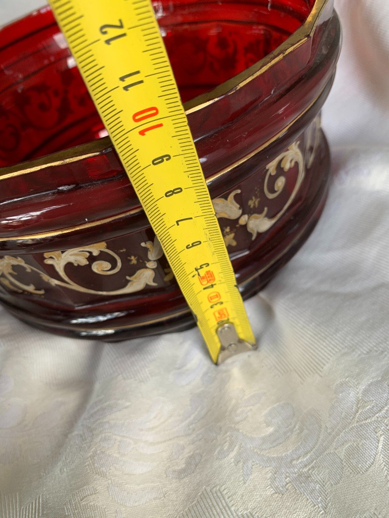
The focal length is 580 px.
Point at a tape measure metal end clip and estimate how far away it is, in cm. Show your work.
Position in the image: (231, 342)
Edge pixels: (221, 325), (237, 354)
Size in the image = √((237 - 221)² + (354 - 325)²) = 33 px
Actual size ≈ 1.4 cm
Distance = focal length · actual size / size in the image = 580 · 1.4 / 33 = 24.6 cm
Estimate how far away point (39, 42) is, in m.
0.320
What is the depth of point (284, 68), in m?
0.205
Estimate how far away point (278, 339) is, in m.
0.253
